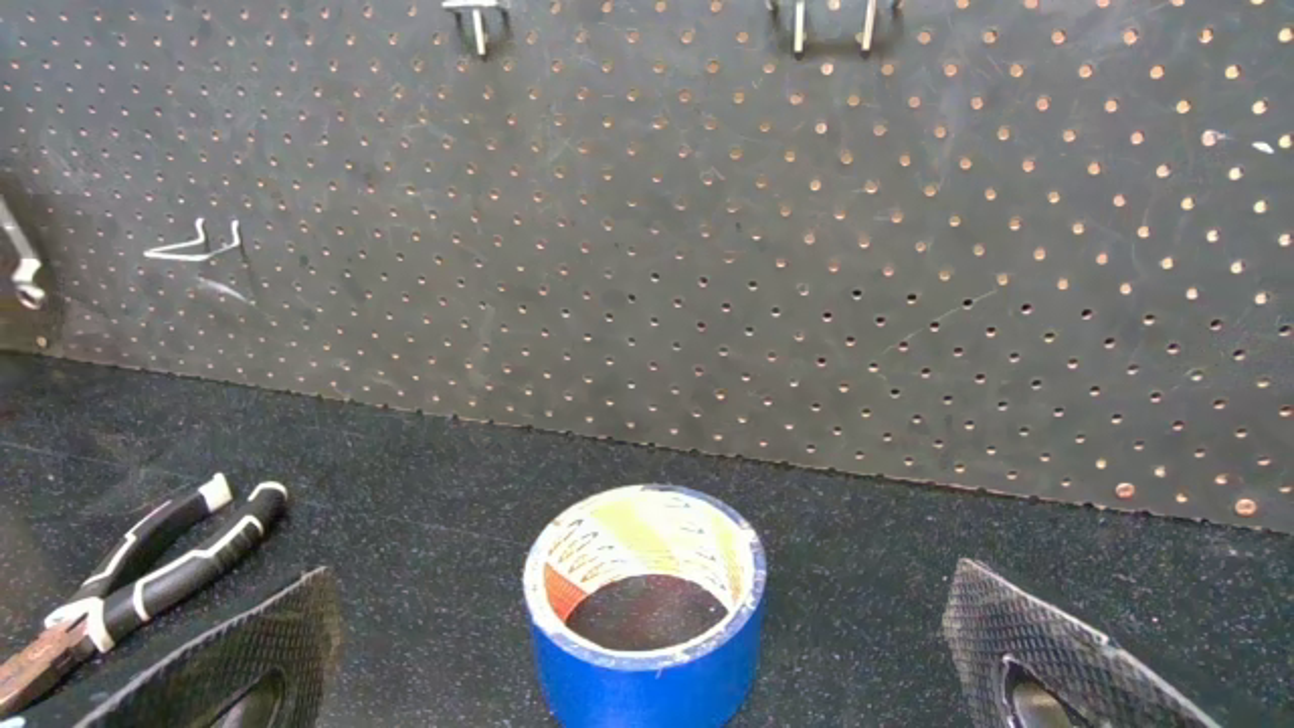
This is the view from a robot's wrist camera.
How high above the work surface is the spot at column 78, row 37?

The spot at column 78, row 37 is 218 mm above the work surface.

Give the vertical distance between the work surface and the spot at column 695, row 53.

Measured up from the work surface, the spot at column 695, row 53 is at 211 mm.

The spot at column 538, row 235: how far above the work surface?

Measured up from the work surface, the spot at column 538, row 235 is at 122 mm.

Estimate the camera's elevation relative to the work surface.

The camera is 236 mm above the work surface.

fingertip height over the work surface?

To bring its tips level with the work surface, the hand must descend 160 mm.

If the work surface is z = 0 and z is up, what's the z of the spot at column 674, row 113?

Measured up from the work surface, the spot at column 674, row 113 is at 185 mm.

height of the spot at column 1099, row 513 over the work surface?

The spot at column 1099, row 513 is 0 mm above the work surface.

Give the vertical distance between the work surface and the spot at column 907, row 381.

Relative to the work surface, the height of the spot at column 907, row 381 is 61 mm.

